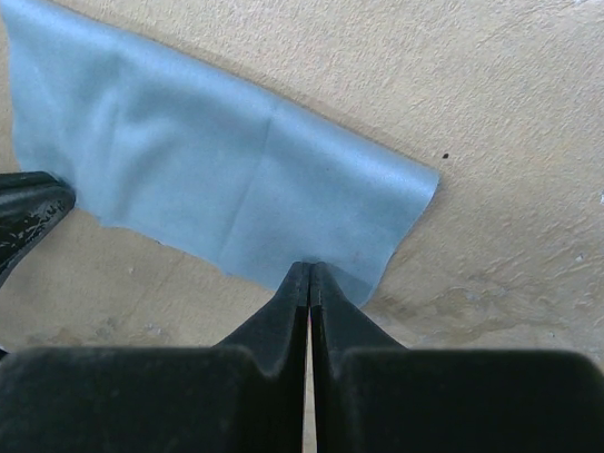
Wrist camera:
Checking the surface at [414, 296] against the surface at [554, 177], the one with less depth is the surface at [554, 177].
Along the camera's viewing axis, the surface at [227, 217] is 15 centimetres out.
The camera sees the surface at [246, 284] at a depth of 16 centimetres.
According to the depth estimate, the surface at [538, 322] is 14 centimetres from the camera.
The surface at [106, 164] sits 15 centimetres from the camera.
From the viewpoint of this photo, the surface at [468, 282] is 14 centimetres away.
